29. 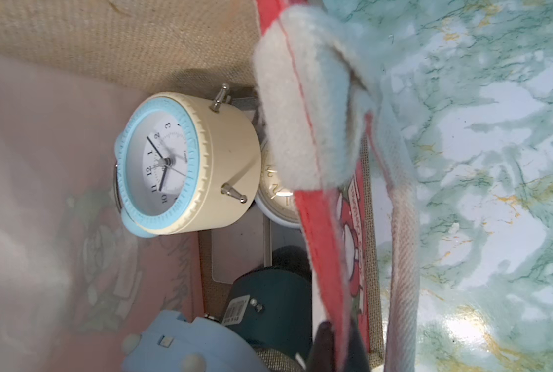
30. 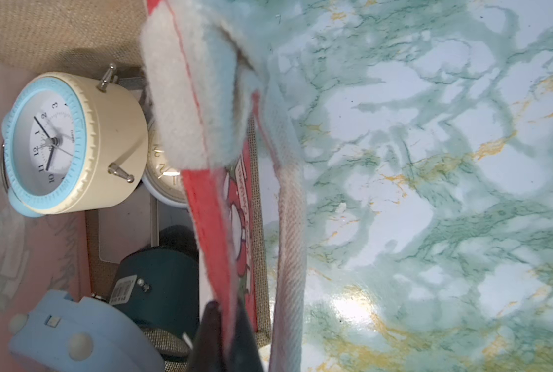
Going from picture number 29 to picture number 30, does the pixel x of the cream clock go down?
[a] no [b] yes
b
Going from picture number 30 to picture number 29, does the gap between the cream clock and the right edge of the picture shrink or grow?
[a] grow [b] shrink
b
